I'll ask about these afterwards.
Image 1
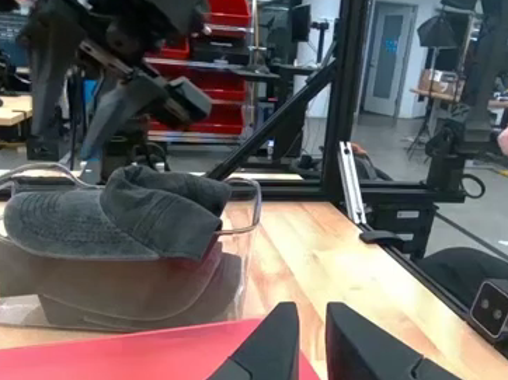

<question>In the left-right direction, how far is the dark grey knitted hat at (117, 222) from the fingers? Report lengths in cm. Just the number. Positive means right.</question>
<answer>-13.7</answer>
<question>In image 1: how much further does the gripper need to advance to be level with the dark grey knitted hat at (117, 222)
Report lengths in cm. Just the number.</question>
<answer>25.7</answer>
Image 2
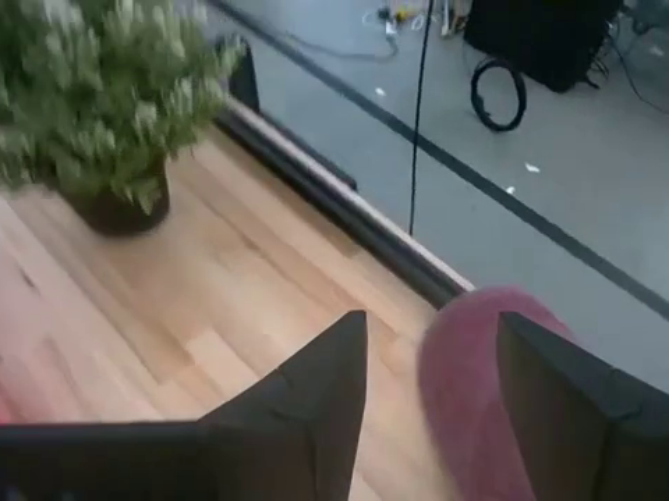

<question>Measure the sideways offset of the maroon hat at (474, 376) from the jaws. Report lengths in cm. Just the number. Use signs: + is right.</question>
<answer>4.4</answer>
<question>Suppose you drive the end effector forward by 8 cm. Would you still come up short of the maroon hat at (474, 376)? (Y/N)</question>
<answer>Y</answer>
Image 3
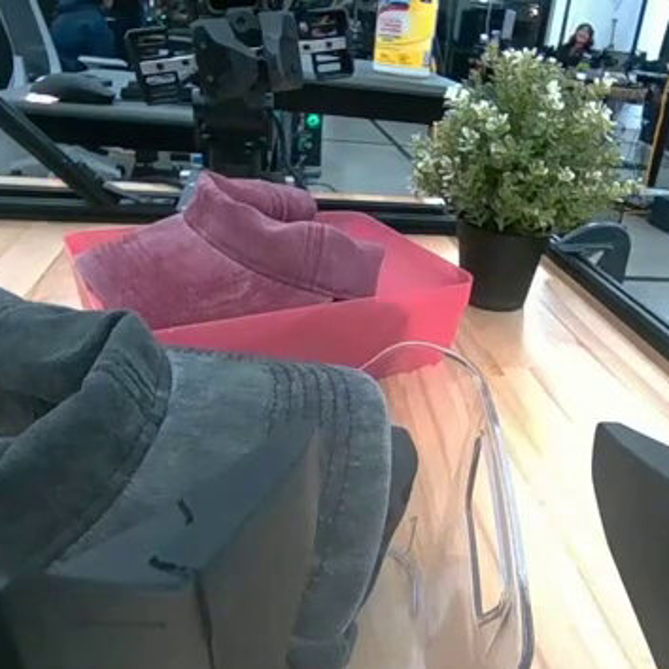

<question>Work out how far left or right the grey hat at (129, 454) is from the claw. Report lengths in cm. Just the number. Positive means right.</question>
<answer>-9.3</answer>
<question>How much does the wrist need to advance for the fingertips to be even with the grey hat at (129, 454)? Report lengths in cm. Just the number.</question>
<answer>6.2</answer>
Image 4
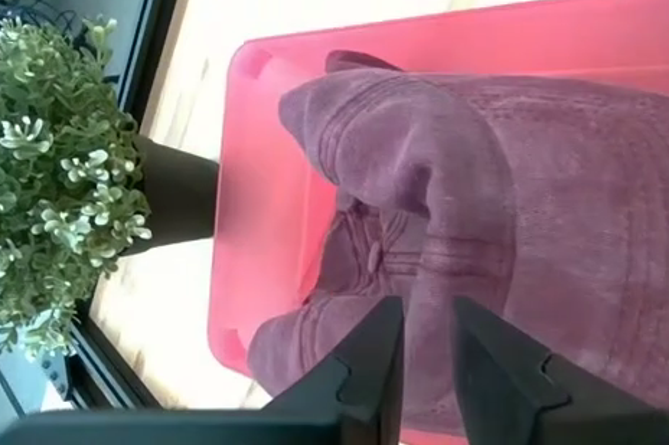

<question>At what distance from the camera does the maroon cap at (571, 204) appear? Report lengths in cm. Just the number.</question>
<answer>14.9</answer>
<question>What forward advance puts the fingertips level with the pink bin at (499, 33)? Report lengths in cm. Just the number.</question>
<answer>11.8</answer>
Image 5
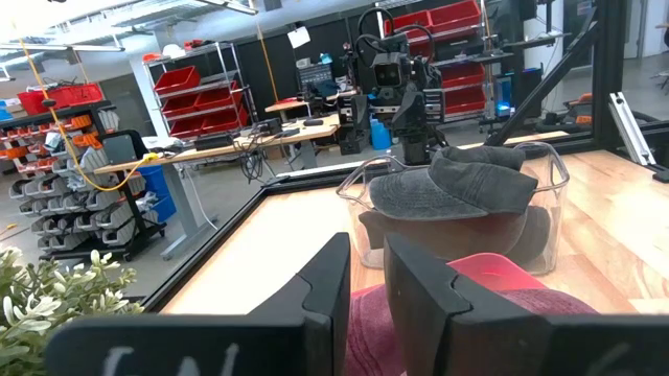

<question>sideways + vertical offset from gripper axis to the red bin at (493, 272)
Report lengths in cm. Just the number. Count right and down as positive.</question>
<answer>(12.6, 11.2)</answer>
